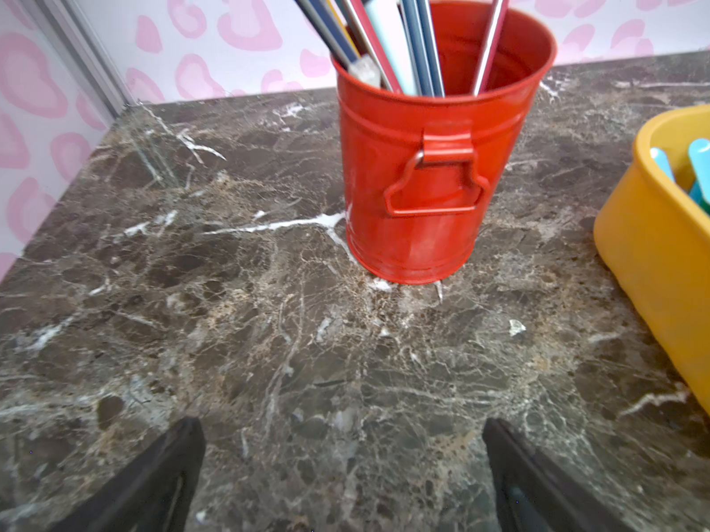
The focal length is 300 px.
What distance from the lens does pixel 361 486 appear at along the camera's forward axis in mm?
140

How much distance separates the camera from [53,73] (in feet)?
0.974

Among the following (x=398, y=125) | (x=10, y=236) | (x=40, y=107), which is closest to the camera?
(x=398, y=125)

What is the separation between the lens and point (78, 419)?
0.160 metres

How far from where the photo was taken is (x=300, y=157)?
0.914 feet

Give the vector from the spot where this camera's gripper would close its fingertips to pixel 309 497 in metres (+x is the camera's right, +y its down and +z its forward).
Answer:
(-0.017, 0.051, 0.043)

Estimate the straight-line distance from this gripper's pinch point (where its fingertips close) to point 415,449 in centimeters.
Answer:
7.1

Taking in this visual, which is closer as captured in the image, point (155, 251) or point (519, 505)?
point (519, 505)

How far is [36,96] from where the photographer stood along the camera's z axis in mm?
280

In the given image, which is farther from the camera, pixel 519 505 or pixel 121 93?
pixel 121 93

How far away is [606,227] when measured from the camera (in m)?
0.190

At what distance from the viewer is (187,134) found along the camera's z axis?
1.045ft

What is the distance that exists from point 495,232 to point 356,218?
0.354 ft

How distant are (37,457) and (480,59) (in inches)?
11.49

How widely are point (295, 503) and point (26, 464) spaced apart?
14.5 cm

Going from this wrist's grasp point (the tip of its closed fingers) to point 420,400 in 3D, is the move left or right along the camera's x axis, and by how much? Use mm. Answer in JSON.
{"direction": "right", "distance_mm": 38}

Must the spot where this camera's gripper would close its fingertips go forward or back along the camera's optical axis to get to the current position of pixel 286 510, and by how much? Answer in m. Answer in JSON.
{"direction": "forward", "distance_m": 0.041}

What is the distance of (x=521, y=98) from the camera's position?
0.366ft

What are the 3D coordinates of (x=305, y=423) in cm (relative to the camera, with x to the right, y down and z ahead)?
(-2.7, 7.7, 15.5)

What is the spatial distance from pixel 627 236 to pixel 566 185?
0.081 meters

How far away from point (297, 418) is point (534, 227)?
19.9cm

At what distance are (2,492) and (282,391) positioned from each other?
14.4cm

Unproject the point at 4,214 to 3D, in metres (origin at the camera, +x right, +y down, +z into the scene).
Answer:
(-0.304, -0.042, 0.244)

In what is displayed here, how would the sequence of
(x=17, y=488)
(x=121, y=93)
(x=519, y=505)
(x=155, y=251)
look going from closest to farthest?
(x=519, y=505) → (x=17, y=488) → (x=155, y=251) → (x=121, y=93)

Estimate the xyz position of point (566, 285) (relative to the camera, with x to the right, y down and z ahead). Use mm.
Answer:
(133, 12, 194)

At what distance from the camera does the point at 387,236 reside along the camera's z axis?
16.5cm
